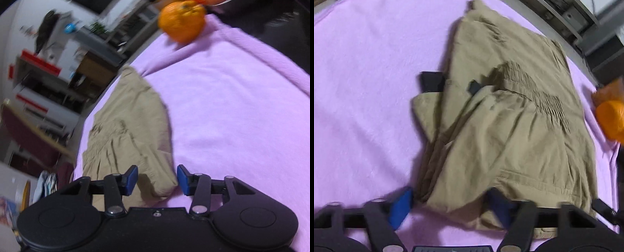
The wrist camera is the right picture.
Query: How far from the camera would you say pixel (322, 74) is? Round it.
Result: 14 centimetres.
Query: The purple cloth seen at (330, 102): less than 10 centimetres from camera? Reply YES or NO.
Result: NO.
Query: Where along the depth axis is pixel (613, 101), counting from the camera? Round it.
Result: 40 centimetres.
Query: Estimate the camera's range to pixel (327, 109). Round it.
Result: 13 centimetres.
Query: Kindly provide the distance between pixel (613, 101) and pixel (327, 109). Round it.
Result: 55 centimetres.
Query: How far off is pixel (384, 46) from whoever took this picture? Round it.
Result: 19 centimetres.
